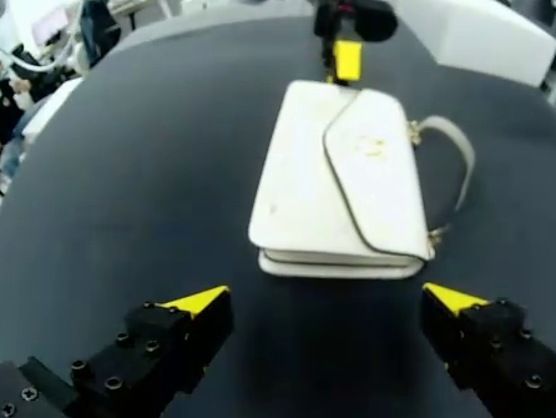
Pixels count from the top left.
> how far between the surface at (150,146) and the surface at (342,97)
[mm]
266
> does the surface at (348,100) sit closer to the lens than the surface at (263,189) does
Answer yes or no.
no
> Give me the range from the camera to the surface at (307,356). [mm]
187
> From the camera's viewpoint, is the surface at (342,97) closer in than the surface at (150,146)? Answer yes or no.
yes
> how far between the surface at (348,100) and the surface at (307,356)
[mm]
246
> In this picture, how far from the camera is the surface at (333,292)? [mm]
212
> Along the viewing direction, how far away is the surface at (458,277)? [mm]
198
